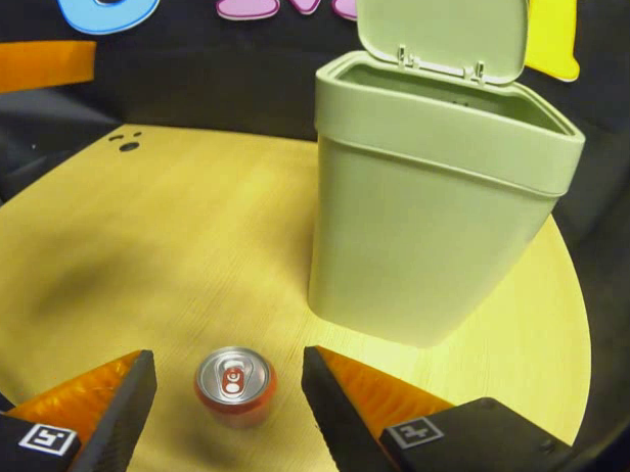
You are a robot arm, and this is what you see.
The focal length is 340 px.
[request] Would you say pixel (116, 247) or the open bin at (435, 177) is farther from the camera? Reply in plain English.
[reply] I think pixel (116, 247).
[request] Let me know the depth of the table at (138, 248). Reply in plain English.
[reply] 41.7 centimetres from the camera.
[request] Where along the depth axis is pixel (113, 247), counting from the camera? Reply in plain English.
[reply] I'd estimate 41.4 centimetres.
